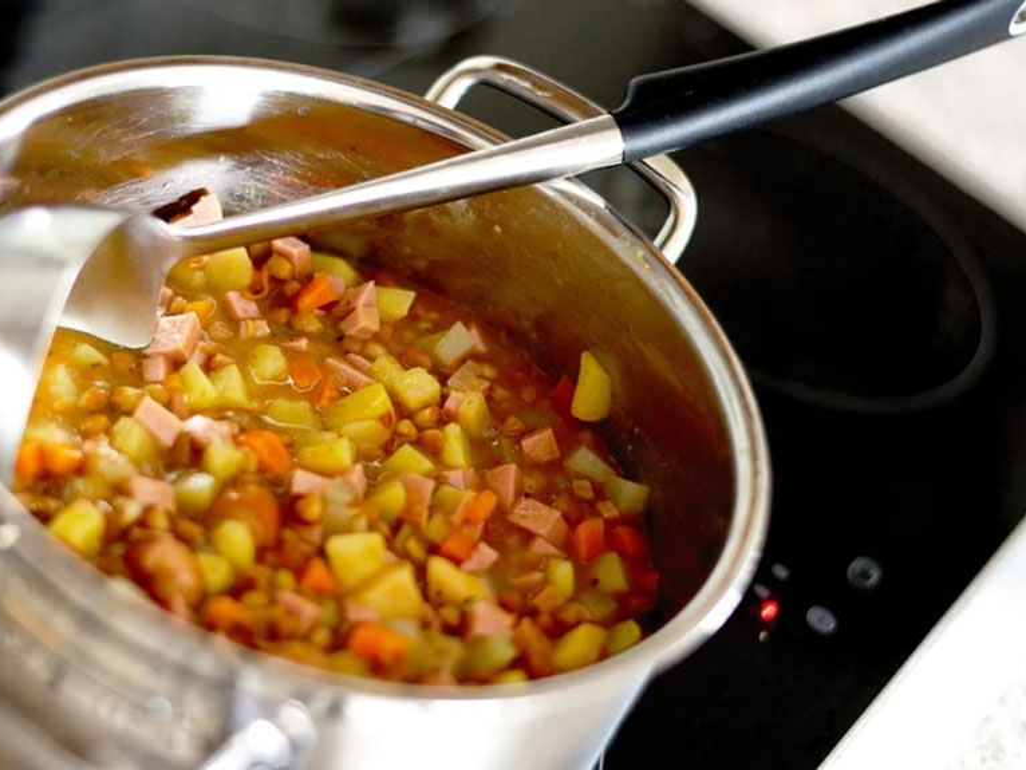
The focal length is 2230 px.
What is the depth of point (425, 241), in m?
0.704
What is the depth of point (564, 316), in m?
0.690
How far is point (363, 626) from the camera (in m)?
0.588
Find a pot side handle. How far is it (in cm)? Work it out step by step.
Position in the image: (573, 111)
Endpoints: (464, 59), (694, 216)
Span in pixels = √((694 - 464)² + (216 - 59)²) = 278 px
Actual span ≈ 8.1 cm
Distance from the camera = focal length × actual span / span in pixels = 2230 × 8.1 / 278 = 65.0 cm
